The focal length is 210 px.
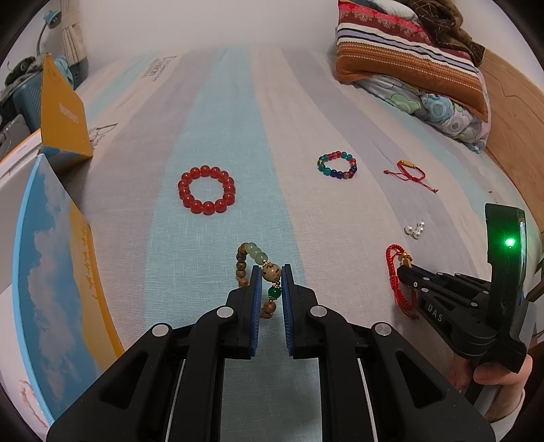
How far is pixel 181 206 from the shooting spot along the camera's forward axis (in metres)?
0.217

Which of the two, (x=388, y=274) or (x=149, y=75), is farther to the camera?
(x=149, y=75)

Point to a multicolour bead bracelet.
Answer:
(337, 165)

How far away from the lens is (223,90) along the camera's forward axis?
0.447 m

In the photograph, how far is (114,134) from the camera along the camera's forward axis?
0.309 meters

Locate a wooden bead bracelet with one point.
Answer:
(272,273)

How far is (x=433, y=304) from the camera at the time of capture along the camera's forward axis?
0.113m

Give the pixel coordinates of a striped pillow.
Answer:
(411,57)

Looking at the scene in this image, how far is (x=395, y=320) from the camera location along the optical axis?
16.5 centimetres

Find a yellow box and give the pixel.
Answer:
[63,112]

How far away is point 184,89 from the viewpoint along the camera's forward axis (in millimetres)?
446

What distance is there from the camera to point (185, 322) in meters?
0.148

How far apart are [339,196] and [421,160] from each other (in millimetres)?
287

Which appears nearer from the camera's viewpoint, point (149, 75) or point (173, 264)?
point (173, 264)

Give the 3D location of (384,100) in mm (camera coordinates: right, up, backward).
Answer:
(440, 475, -617)

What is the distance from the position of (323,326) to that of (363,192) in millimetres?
234

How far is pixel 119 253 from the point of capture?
0.571ft

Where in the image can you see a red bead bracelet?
(206,190)

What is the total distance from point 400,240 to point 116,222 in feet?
1.110

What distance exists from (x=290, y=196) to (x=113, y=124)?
43.5 cm

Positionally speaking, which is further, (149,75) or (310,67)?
(310,67)

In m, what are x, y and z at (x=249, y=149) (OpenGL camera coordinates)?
(-0.030, 0.110, -0.295)
